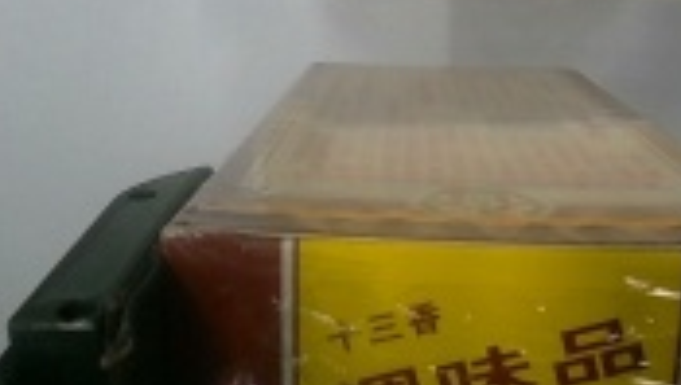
**Question:** Work out how far the spot at pixel column 286, row 122 is from the camera's viewpoint. Measure in mm. Use a full sentence.
**Answer:** From the viewpoint of this photo, the spot at pixel column 286, row 122 is 150 mm away.

**Question:** Judge whether the spot at pixel column 468, row 305 lies more than 55 mm away from the camera.
**Answer:** yes

**Question:** What's the distance to the spot at pixel column 192, row 52 from the camera position, in mm? Use a full sentence.
**Answer:** The scene depth at the spot at pixel column 192, row 52 is 301 mm.

**Question:** How far into the scene is the spot at pixel column 352, row 231, counting from the camera, in mm? Use a full sentence.
**Answer:** The depth of the spot at pixel column 352, row 231 is 78 mm.

**Question:** The spot at pixel column 468, row 157 or the spot at pixel column 313, row 363: which one is farther away from the camera? Use a full sentence.
**Answer:** When the spot at pixel column 468, row 157 and the spot at pixel column 313, row 363 are compared by camera distance, the farther is the spot at pixel column 468, row 157.

**Question:** Can you tell if the spot at pixel column 313, row 184 is more than 40 mm away from the camera?
**Answer:** yes

**Question:** What's the distance between the spot at pixel column 468, row 157 and the spot at pixel column 313, row 363, in mm? Use a full sentence.
**Answer:** The spot at pixel column 468, row 157 and the spot at pixel column 313, row 363 sit about 44 mm from each other.

